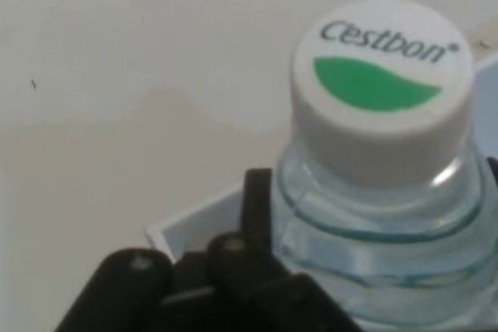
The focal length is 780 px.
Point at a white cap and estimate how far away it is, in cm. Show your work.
Position in the image: (379, 87)
Endpoints: (292, 92), (471, 92)
Apparent size = 471 − 292 = 179 px
Physical size ≈ 3.1 cm
Depth = focal length × physical size ÷ apparent size = 780 × 3.1 ÷ 179 = 13.5 cm
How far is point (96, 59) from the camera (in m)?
0.399
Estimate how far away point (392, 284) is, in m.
0.154
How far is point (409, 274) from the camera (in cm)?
15.3
